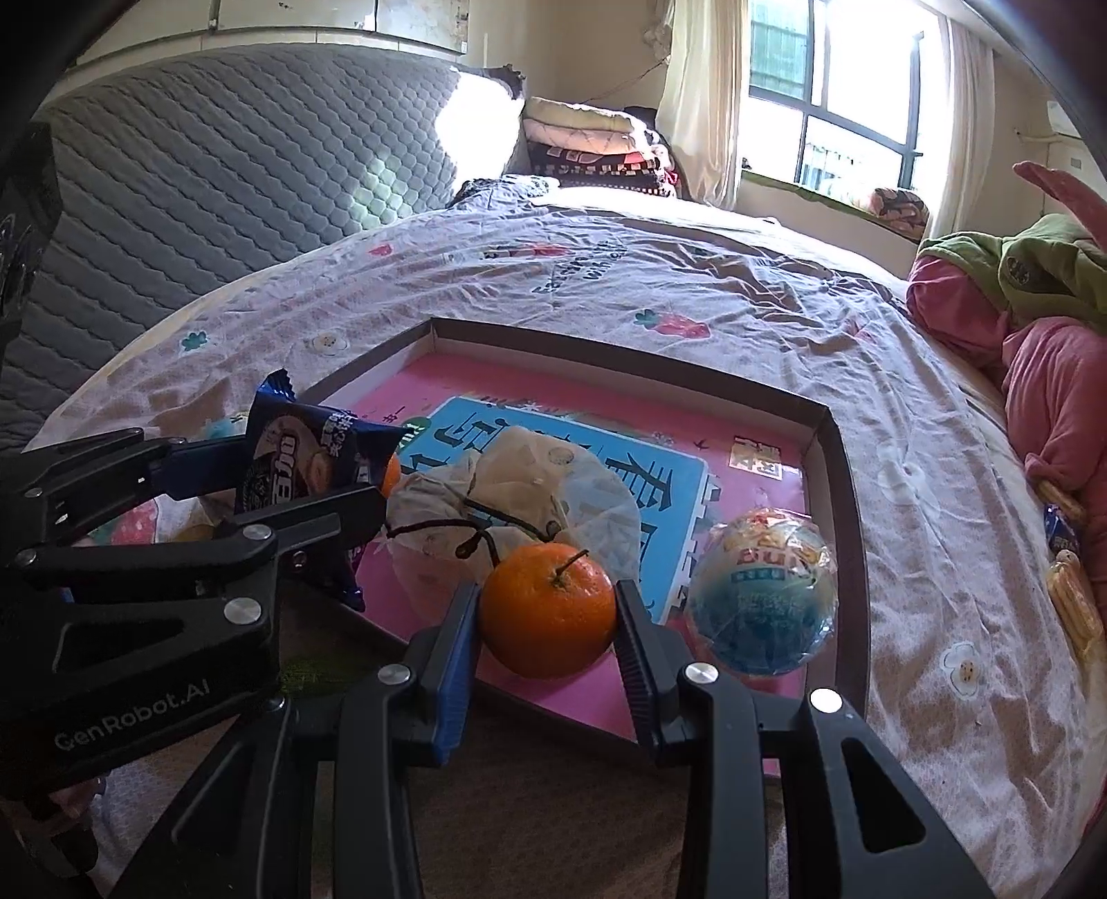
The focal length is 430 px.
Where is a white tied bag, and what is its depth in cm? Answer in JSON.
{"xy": [511, 498], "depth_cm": 14.0}
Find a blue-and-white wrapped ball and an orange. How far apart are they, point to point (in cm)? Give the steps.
Blue-and-white wrapped ball: at (764, 610), depth ≈ 10.5 cm
Orange: at (548, 610), depth ≈ 9.9 cm
Difference across the image ≈ 6.1 cm
Depth difference = 10.5 - 9.9 = 0.6 cm
Straight-line distance = √(difference across the image² + depth difference²) = √(6.1² + 0.6²) = 6.1 cm
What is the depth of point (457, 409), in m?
0.264
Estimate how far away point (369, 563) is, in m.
0.169
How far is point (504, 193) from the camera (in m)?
0.833
